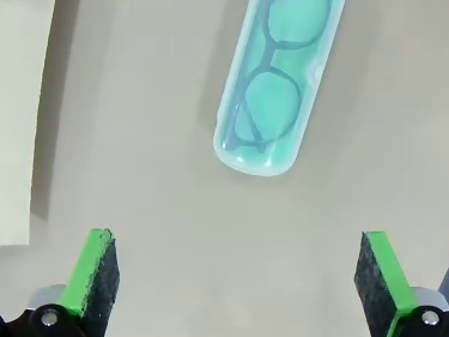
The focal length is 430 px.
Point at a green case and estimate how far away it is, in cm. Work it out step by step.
Pixel: (280, 58)
Edges: (236, 46), (323, 71)
Apparent span = sqrt((323 - 236)**2 + (71 - 46)**2) = 91 px
Physical span ~ 6.3 cm
Depth = focal length * physical span / apparent span = 430 * 6.3 / 91 = 29.8 cm
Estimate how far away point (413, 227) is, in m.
0.35
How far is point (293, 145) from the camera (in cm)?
31.2
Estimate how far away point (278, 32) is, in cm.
28.8
